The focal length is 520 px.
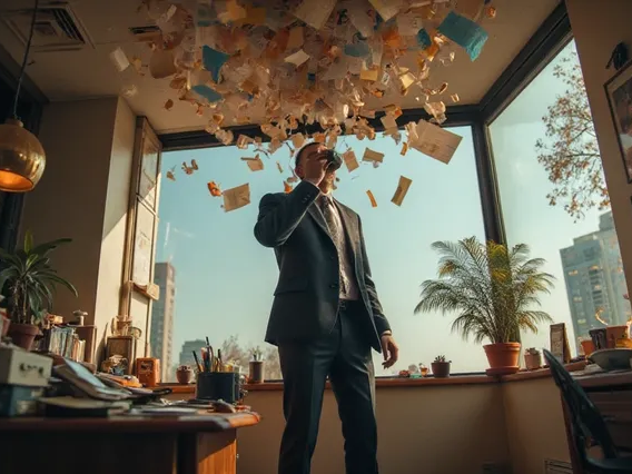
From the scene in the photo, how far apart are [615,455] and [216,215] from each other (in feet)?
9.62

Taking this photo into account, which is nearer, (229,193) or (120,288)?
(229,193)

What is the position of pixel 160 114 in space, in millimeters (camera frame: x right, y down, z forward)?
(-1090, -865, 3670)

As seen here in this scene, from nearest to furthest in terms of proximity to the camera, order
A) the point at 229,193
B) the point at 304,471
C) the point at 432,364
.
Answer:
the point at 304,471
the point at 229,193
the point at 432,364

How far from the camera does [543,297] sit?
9.33 ft

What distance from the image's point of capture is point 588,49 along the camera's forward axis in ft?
7.71

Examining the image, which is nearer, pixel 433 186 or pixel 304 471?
pixel 304 471

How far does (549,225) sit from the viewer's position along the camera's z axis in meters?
2.86

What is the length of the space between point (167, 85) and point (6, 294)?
5.09ft

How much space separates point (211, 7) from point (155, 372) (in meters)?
2.36

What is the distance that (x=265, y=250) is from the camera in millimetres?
3533

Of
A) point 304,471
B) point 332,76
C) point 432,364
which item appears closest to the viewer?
point 304,471

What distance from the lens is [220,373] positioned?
57.2 inches

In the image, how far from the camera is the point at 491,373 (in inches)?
114

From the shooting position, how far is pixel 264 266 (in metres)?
3.47

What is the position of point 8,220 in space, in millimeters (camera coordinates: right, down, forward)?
(-1891, -99, 3241)

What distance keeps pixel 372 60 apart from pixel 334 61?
13cm

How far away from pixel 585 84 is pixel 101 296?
113 inches

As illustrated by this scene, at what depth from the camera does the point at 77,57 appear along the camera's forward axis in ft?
10.2

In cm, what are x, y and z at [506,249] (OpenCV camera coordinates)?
(112, 8, 300)

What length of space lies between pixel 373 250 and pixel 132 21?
6.41 feet

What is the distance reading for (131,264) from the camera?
3481 mm

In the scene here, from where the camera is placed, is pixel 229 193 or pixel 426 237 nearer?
pixel 229 193
